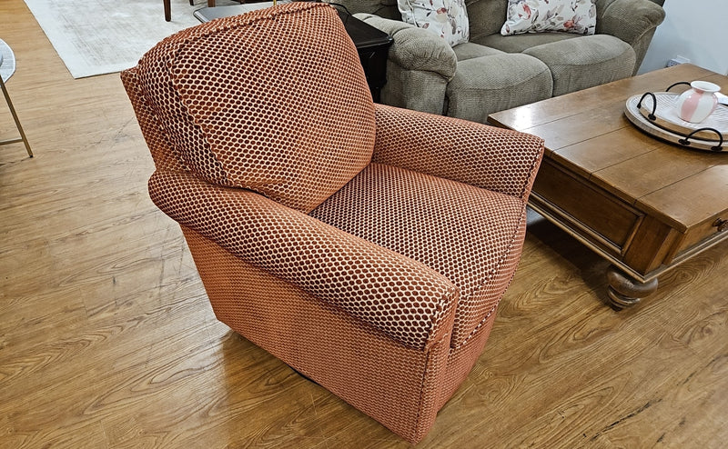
est. length of the pink ceramic vase: 0.15 m
the pink ceramic vase real width: 0.10 m
closer: the chair seat cushion near (x=436, y=231) or the carved table leg: The chair seat cushion
max dimension of the carved table leg: 0.13 m
